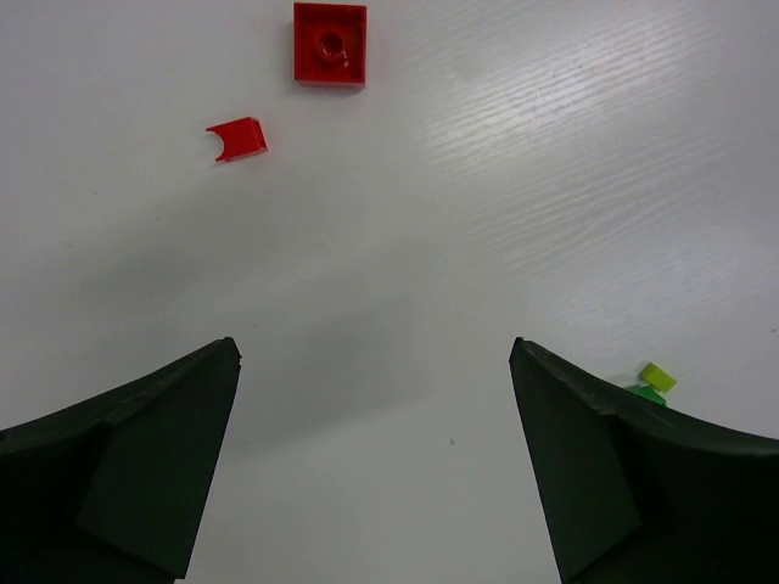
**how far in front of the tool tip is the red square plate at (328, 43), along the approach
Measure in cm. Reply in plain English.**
The axial distance from the jaws to the red square plate at (328, 43) is 14.2 cm.

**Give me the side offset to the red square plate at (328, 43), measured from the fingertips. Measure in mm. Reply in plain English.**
For the fingers to line up with the red square plate at (328, 43), the hand should shift 22 mm to the left.

